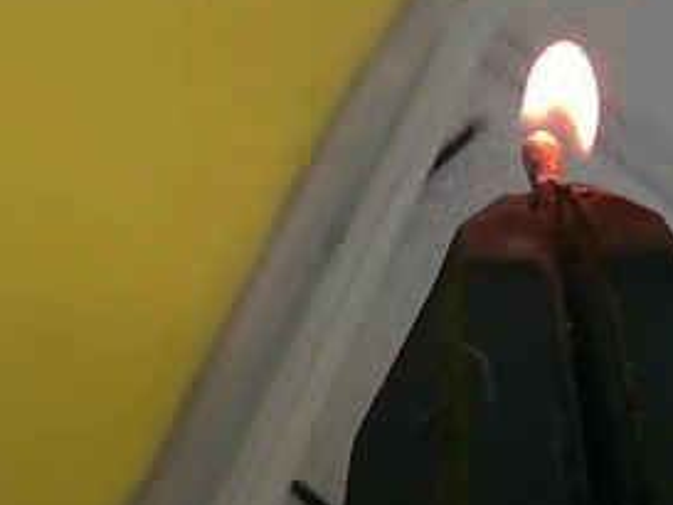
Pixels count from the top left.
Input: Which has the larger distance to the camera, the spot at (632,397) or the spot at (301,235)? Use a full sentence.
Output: Seen from the camera, of the spot at (632,397) and the spot at (301,235) the further one is the spot at (301,235).
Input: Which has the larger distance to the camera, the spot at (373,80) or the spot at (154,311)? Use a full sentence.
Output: Seen from the camera, of the spot at (373,80) and the spot at (154,311) the further one is the spot at (373,80).
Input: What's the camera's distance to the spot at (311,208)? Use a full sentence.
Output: From the viewpoint of this photo, the spot at (311,208) is 231 mm away.
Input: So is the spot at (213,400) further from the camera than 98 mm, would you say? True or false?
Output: true
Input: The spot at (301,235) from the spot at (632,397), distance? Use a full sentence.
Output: As the crow flies, the spot at (301,235) to the spot at (632,397) is 165 mm.
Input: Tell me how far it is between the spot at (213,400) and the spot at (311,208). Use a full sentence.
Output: Going straight from the spot at (213,400) to the spot at (311,208) covers 51 mm.
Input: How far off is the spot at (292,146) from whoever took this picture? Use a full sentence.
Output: In this image, the depth of the spot at (292,146) is roughly 232 mm.
